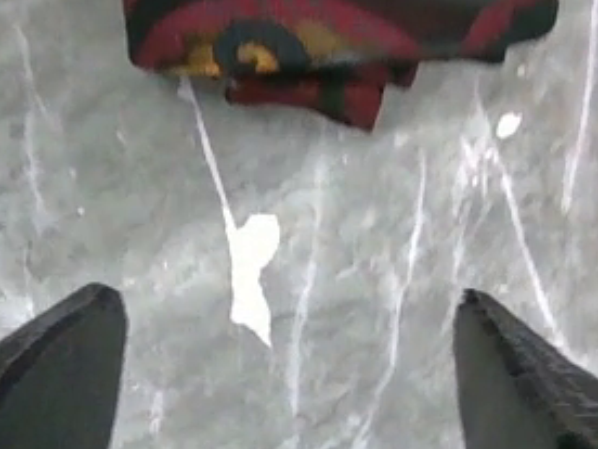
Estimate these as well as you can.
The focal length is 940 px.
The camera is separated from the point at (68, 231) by 21.9 cm.
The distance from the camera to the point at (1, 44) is 20.7 cm.
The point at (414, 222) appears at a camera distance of 25.3 cm.
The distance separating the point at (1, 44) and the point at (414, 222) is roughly 11.5 cm.
